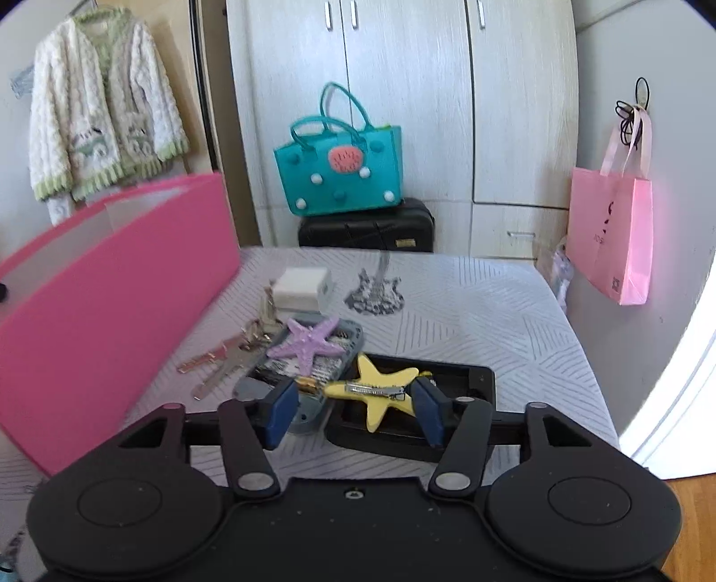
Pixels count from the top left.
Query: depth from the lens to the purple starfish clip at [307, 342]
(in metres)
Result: 0.220
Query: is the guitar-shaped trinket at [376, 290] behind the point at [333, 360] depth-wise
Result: Yes
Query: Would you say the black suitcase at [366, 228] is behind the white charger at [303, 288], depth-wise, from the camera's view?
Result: Yes
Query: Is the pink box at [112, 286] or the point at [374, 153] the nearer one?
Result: pink box at [112, 286]
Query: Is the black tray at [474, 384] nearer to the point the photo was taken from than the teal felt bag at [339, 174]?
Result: Yes
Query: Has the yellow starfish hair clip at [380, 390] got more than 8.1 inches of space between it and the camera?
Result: No
